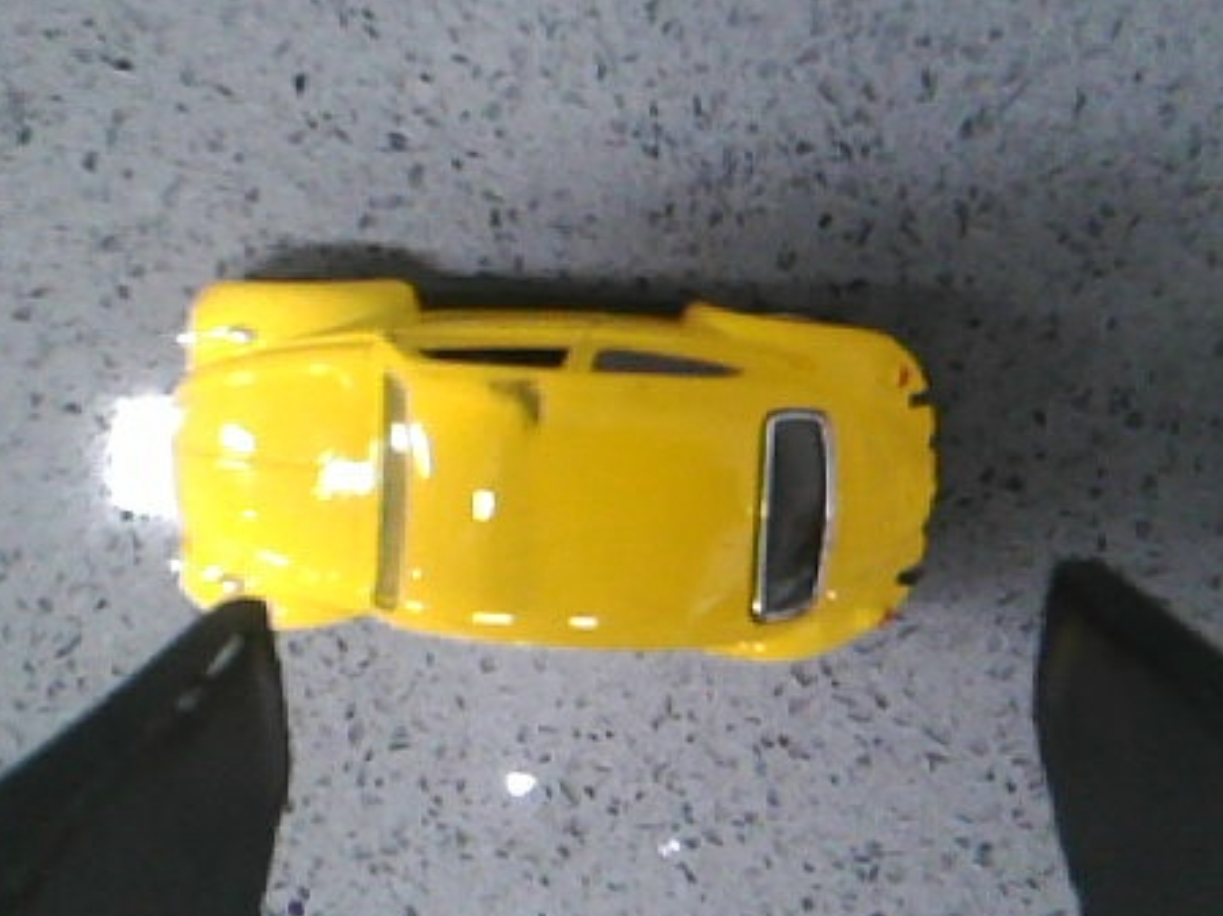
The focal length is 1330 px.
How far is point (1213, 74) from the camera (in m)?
0.187
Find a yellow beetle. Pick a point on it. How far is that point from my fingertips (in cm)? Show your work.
Where the fingertips would meet: at (683, 684), depth ≈ 11.7 cm
Yellow beetle: at (707, 477), depth ≈ 16.3 cm
Ahead = object depth - fingertip depth = 16.3 - 11.7 = 4.6 cm
Right of the fingertips ≈ 0.4 cm
Down from the fingertips ≈ -1.2 cm
Straight-line distance = √(ahead² + right² + down²) = √(4.6² + 0.4² + (-1.2)²) = 4.8 cm
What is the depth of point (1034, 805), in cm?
19.7
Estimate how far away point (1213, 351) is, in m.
0.190
